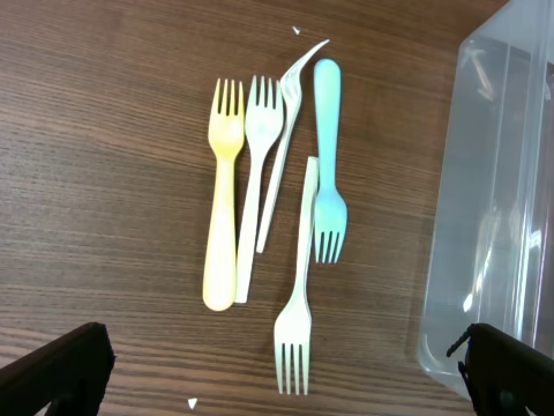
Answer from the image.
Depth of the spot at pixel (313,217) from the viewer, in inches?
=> 10.8 in
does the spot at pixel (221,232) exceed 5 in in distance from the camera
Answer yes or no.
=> yes
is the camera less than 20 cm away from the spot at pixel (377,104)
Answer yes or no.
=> no
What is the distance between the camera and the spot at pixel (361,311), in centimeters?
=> 28.1 cm
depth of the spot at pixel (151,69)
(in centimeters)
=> 26.8 cm
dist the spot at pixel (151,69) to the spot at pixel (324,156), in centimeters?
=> 13.9 cm
